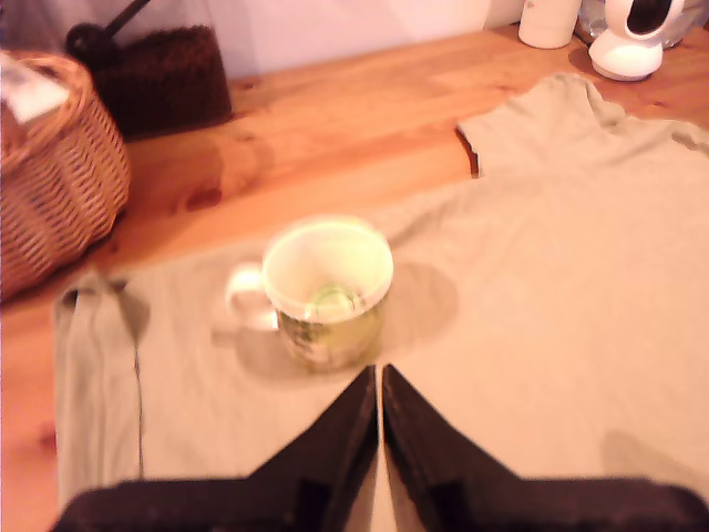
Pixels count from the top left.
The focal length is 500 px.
How far is the coffee cup at x=327, y=288 from me, looking through this camera? (Unit: inches) Number only.

14.5

Depth reading at the point at x=438, y=89? (Unit: inches) Number only.

23.8

From the camera, how far is the point at x=637, y=221? (Unit: inches) Number only.

17.2

